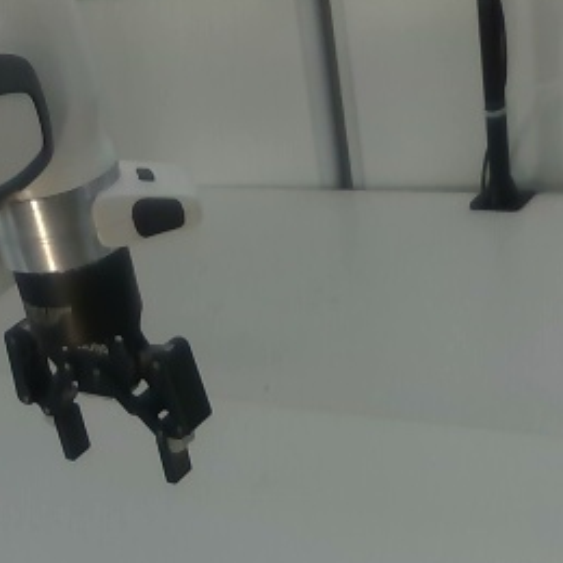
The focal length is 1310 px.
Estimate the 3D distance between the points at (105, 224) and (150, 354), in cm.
9.2
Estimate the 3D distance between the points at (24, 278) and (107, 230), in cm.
6.8
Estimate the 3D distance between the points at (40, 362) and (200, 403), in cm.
13.2
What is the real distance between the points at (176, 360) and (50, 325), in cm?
8.1
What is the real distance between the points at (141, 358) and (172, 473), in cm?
8.5
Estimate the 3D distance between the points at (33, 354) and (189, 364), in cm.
12.3
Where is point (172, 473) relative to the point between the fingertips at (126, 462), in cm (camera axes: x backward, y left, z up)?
3.8, -3.3, -0.7
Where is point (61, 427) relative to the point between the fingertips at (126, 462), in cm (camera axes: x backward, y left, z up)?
-0.2, 4.6, 2.4
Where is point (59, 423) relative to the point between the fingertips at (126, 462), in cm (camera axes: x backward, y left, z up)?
0.0, 4.7, 2.7
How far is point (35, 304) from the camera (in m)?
0.82
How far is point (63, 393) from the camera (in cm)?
89.0
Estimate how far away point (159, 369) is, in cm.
82.5
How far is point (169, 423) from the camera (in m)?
0.86
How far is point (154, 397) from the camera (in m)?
0.86
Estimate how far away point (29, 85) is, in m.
0.71
